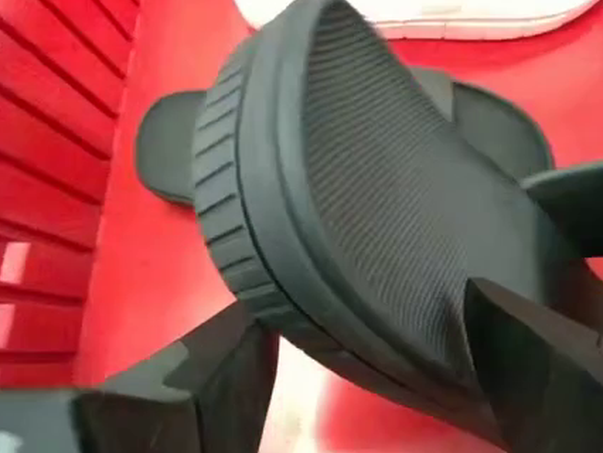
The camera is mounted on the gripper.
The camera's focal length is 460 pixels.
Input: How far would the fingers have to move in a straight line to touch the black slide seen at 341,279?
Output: About 3.3 centimetres straight-line.
